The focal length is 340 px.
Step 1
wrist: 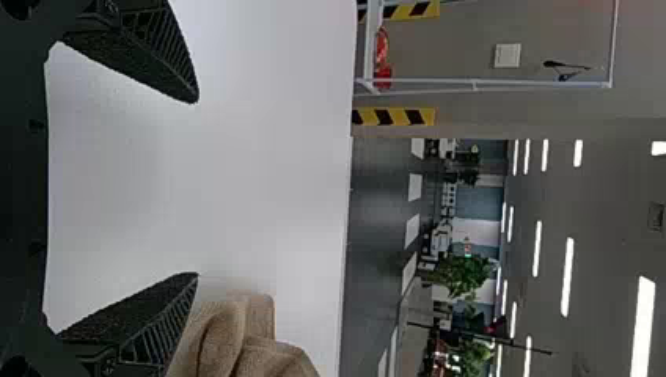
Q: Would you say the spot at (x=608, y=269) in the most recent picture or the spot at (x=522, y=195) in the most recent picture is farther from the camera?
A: the spot at (x=522, y=195) in the most recent picture
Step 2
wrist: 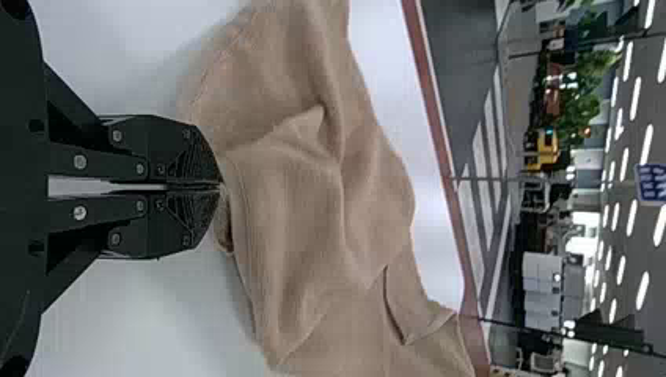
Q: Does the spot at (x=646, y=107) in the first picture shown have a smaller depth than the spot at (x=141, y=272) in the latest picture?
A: no
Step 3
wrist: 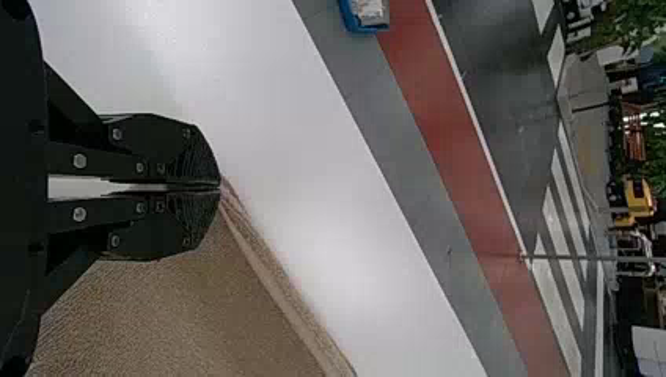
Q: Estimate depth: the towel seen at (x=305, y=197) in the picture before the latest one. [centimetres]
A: around 29 cm
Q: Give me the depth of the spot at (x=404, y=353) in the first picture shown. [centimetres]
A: around 682 cm
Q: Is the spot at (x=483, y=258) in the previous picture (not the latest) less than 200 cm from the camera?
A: no
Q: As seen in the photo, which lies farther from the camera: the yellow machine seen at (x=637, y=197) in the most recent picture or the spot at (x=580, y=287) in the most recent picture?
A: the yellow machine seen at (x=637, y=197) in the most recent picture
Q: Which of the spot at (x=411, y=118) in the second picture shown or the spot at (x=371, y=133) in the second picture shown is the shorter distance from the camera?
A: the spot at (x=371, y=133) in the second picture shown
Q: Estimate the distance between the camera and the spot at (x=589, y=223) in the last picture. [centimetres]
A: around 604 cm
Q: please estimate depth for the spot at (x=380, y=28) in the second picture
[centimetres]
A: around 47 cm
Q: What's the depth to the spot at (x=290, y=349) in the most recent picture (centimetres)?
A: around 32 cm
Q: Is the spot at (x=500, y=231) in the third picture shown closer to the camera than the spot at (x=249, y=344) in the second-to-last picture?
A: no
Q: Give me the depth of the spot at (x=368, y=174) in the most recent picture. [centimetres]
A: around 43 cm
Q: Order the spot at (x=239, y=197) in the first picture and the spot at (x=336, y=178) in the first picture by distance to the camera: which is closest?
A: the spot at (x=239, y=197) in the first picture
